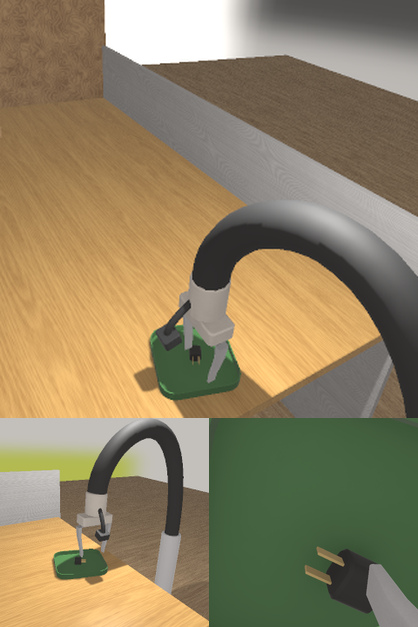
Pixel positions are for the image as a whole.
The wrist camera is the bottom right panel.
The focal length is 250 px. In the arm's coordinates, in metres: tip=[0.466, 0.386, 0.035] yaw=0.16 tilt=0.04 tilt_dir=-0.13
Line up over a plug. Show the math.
Plug: at (345, 578)
Going straight down, the gripper lands at: (271, 537)
Offset right in the image ≈ 0.038 m
Offset up in the image ≈ -0.012 m
Image right, in the arm's axes = (cos(yaw), sin(yaw)) = (cos(0.16), sin(0.16)) = (0.987, 0.159)
Image up, in the arm's axes = (-sin(yaw), cos(yaw)) = (-0.159, 0.987)
Move = offset right × image right + offset up × image up = 0.038 × (0.987, 0.159) + (-0.012) × (-0.159, 0.987) = (0.039, -0.006) m
Target = tip + move = (0.466, 0.386) + (0.039, -0.006) = (0.505, 0.380) m
Distance to move = √(0.039² + (-0.006)²) = 0.039 m
Lined up to begin with (within 0.02 m)? 0.039 ≥ 0.02, so no
